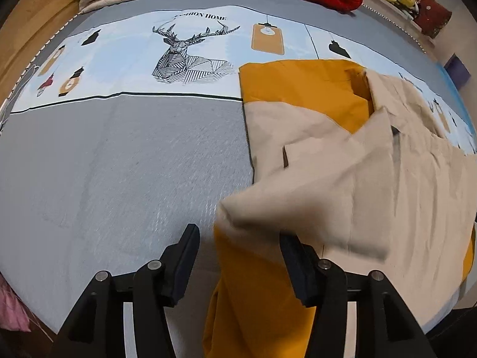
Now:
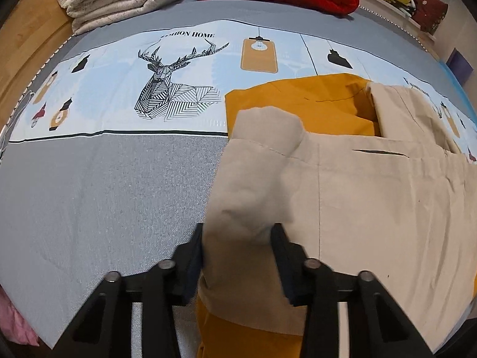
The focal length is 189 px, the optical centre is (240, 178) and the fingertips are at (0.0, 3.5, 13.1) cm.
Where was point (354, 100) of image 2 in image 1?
[351, 83]
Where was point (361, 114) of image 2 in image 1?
[356, 93]
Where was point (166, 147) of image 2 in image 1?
[185, 107]
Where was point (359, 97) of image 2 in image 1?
[356, 80]
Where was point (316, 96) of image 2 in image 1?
[317, 76]
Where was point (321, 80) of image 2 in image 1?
[322, 63]
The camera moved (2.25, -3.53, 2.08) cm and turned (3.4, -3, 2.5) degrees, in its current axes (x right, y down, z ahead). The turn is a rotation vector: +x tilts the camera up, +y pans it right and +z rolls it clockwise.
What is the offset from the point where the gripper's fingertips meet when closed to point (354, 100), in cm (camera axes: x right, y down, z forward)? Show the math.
Match in image 1: (351, 83)
Lens distortion: too large to triangulate
Depth ≈ 21.1 cm
Right of the camera ≈ 15.7 cm
Down from the camera ≈ -10.7 cm
Offset = (right, down, depth) − fingertips = (15.7, -10.7, 21.1) − (0.0, 3.5, 13.1) = (15.7, -14.2, 8.0) cm
Between the fingers? no
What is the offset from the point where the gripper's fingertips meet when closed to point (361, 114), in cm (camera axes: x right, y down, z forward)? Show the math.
Match in image 1: (356, 93)
Lens distortion: too large to triangulate
Depth ≈ 20.5 cm
Right of the camera ≈ 16.2 cm
Down from the camera ≈ -8.6 cm
Offset = (right, down, depth) − fingertips = (16.2, -8.6, 20.5) − (0.0, 3.5, 13.1) = (16.2, -12.1, 7.4) cm
Between the fingers? no
